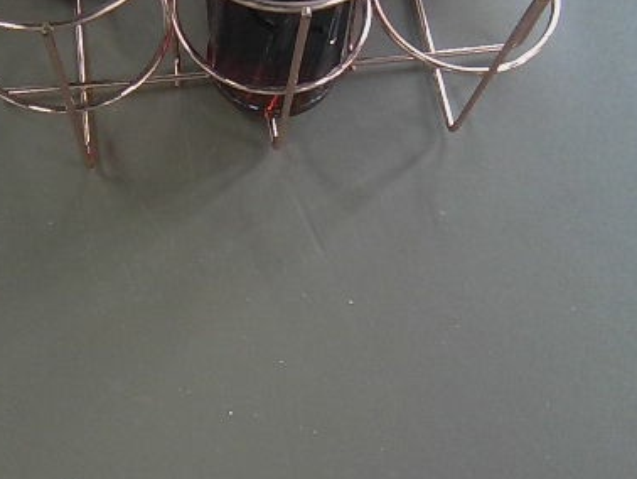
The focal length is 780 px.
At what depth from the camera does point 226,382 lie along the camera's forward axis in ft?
1.119

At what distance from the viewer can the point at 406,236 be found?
1.234 ft

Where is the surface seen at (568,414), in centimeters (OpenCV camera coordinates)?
(11.3, 7.9, 36.1)

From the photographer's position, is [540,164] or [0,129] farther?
[540,164]

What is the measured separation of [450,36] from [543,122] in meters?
0.066

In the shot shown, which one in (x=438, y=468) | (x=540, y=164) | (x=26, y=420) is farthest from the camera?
(x=540, y=164)

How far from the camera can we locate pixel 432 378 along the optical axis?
35.6 cm

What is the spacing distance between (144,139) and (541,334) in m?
0.209

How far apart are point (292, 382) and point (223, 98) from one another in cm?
14.3

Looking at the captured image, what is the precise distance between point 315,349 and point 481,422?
0.262 feet

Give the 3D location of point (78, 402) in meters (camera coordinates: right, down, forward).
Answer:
(-0.102, 0.069, 0.329)

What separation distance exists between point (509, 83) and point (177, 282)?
0.658 ft

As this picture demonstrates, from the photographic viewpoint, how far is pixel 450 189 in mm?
388

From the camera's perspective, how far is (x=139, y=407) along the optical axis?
0.332 metres

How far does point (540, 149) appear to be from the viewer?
40.3 cm

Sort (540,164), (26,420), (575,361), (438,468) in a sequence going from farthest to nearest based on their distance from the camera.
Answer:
(540,164) → (575,361) → (438,468) → (26,420)

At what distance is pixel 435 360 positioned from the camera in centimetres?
35.9

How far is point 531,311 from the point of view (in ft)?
1.226

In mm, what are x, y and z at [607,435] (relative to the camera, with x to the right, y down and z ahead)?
(130, 88, 360)

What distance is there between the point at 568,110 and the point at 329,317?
0.557ft

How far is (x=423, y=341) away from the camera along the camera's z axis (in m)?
0.361

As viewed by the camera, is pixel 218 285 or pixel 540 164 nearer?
pixel 218 285
